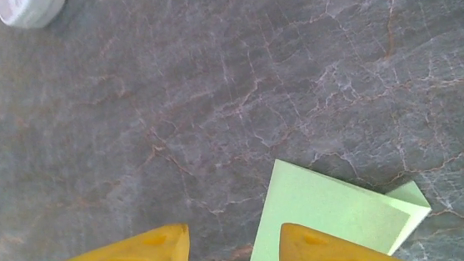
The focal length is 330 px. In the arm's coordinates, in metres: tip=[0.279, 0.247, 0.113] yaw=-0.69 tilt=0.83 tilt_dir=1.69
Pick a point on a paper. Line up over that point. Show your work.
Paper: at (356, 214)
Where the gripper would land: (348, 197)
Offset right in the image ≈ 0.004 m
Offset up in the image ≈ -0.007 m
Image right, in the arm's axes = (cos(yaw), sin(yaw)) = (cos(-0.69), sin(-0.69)) = (0.771, -0.637)
Image up, in the arm's axes = (-sin(yaw), cos(yaw)) = (0.637, 0.771)
Move = offset right · image right + offset up · image up = 0.004 · (0.771, -0.637) + (-0.007) · (0.637, 0.771) = (-0.001, -0.008) m
Target = tip + move = (0.279, 0.247) + (-0.001, -0.008) = (0.278, 0.239) m
Distance to move = √((-0.001)² + (-0.008)²) = 0.008 m
Lined up before moving (within 0.02 m)? 0.008 < 0.02, so yes
